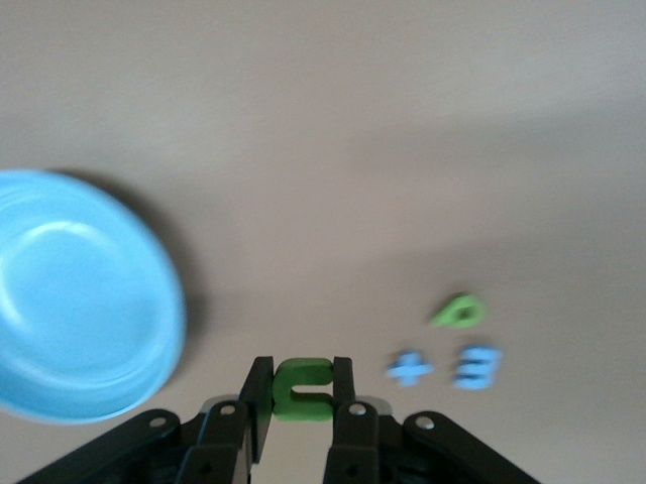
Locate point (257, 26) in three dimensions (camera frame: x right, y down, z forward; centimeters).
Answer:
(-4.5, -14.4, 25.4)

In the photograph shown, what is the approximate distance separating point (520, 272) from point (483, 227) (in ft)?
0.155

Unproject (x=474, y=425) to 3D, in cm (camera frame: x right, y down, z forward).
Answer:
(12.8, 15.4, 33.4)

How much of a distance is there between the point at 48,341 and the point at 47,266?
0.065m

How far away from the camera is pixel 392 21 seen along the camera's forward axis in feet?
0.825

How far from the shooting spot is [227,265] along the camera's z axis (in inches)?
11.73

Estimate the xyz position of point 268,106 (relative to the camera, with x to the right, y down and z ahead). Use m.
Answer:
(-0.039, -0.096, 0.267)

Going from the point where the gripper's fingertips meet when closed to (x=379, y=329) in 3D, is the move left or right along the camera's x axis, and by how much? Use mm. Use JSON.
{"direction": "right", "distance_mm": 52}

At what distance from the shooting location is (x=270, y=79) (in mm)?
262

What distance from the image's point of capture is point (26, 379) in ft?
1.045

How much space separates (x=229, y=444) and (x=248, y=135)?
0.718ft

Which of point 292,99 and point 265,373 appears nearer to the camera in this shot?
point 265,373

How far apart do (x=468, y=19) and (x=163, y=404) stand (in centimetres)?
37.5

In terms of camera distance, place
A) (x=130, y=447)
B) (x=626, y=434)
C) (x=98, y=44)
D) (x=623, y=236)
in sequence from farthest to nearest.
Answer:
(x=626, y=434) > (x=623, y=236) > (x=98, y=44) > (x=130, y=447)

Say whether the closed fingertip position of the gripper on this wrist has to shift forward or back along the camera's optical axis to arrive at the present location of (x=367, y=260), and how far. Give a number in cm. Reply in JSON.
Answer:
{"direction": "forward", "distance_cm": 13.1}

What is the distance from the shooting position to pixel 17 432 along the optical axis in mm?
345

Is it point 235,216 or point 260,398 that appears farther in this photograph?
point 235,216

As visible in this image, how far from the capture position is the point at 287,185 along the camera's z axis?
28.1 cm

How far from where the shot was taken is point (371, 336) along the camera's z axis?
312mm

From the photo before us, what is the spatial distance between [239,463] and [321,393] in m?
0.062

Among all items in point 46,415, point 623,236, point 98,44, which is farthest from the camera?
point 46,415

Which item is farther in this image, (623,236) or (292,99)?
(623,236)

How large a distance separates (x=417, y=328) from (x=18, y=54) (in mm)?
343

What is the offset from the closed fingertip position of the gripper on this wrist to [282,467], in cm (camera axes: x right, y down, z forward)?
(-2.9, 13.7, 18.6)

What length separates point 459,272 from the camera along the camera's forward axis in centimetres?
29.7

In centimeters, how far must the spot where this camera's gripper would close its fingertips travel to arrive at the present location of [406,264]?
15.7

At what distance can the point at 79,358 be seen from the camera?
318mm
